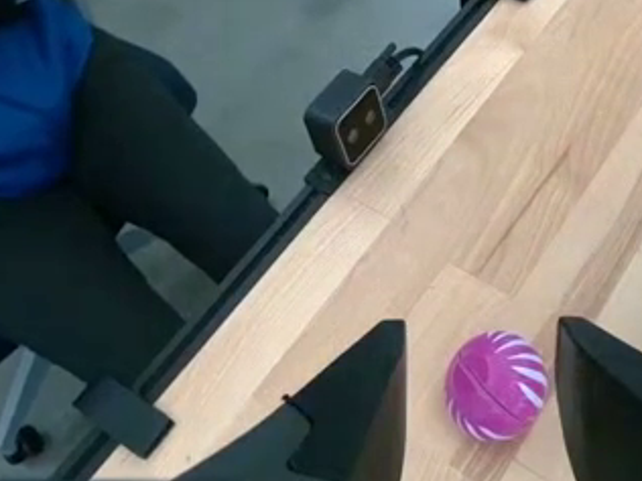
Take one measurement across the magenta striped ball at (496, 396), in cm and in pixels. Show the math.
Real span ≈ 5.3 cm
Edge pixels: (496, 331), (496, 439)
Span in pixels = 439 − 331 = 108 px
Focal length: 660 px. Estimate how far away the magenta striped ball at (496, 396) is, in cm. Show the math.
Distance from the camera = focal length × real span ÷ span in pixels = 660 × 5.3 ÷ 108 = 32.4 cm
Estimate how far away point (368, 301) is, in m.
0.397
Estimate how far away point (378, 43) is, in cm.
162.0
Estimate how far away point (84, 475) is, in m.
0.360
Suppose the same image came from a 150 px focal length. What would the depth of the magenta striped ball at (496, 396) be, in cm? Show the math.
Distance from the camera = focal length × real span ÷ span in pixels = 150 × 5.3 ÷ 108 = 7.4 cm
